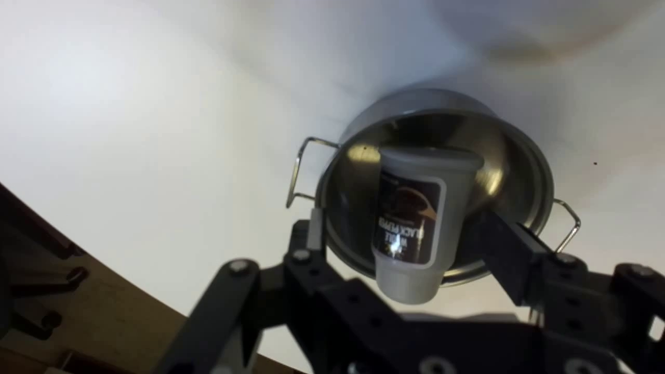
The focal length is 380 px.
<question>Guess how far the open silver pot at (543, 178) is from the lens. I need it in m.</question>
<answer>0.150 m.</answer>
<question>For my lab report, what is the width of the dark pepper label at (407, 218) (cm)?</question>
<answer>I'd estimate 2.6 cm.</answer>
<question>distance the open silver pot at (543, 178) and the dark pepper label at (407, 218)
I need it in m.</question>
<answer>Around 0.055 m, point to point.</answer>
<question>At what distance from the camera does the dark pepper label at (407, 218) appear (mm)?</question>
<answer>Looks like 159 mm.</answer>
